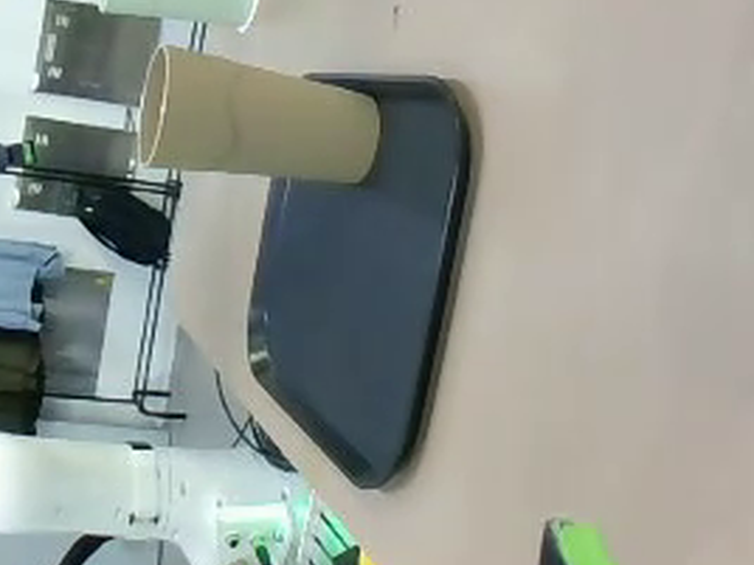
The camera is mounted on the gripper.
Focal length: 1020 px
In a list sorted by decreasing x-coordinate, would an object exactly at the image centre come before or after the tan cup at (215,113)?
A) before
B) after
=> A) before
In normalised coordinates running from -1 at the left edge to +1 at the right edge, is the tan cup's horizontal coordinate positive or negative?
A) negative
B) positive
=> A) negative
